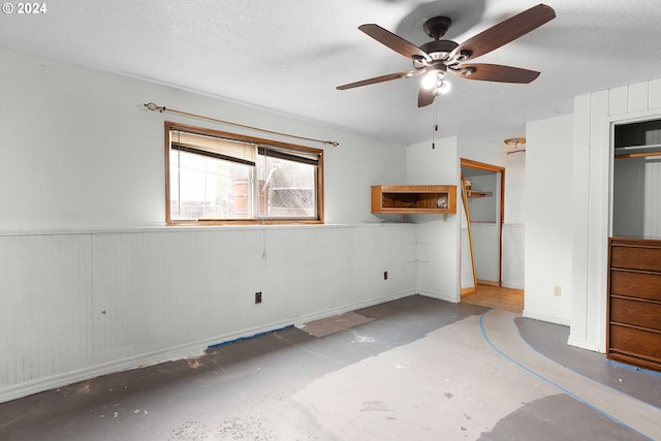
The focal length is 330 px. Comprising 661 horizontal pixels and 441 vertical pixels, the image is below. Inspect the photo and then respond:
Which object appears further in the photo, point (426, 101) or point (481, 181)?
point (481, 181)

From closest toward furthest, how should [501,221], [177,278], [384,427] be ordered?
[384,427] < [177,278] < [501,221]

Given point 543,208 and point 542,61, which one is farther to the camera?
point 543,208

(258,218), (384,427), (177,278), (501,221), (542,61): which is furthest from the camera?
(501,221)

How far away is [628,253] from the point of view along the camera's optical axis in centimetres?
279

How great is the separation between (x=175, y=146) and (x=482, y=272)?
5.27 metres

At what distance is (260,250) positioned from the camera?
3387 millimetres

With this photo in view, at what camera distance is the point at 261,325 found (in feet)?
11.2

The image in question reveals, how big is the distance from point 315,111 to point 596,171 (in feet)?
8.94

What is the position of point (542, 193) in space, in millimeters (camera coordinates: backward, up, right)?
(-3863, 312, 2465)

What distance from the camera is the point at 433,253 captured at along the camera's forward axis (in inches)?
194

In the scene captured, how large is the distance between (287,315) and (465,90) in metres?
2.83

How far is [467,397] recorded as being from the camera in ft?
7.30

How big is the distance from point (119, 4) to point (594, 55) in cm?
297

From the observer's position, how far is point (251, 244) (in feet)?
10.9

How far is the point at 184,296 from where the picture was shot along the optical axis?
2.89m

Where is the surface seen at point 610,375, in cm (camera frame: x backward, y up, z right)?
(-254, -118, 214)

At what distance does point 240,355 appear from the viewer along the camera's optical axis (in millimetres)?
2877

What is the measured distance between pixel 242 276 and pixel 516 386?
2.45 metres

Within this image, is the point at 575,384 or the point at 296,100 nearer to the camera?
the point at 575,384

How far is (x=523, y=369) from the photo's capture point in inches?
103

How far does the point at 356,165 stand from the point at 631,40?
115 inches

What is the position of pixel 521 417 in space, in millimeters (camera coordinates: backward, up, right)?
(-1998, -1185, 1145)
